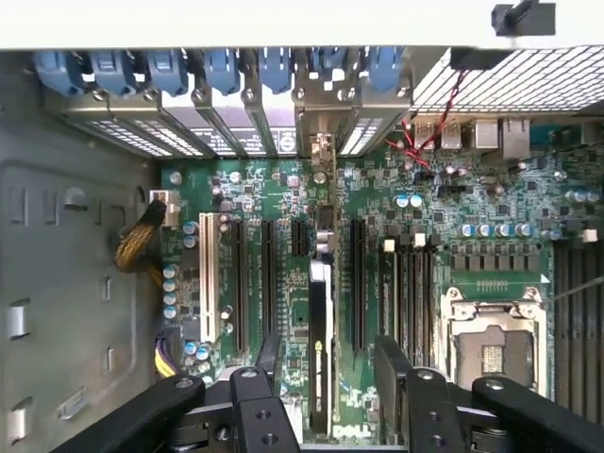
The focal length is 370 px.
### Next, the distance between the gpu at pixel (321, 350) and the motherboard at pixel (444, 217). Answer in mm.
131mm

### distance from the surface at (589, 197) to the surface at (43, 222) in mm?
323mm

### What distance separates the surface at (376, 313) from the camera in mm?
258mm

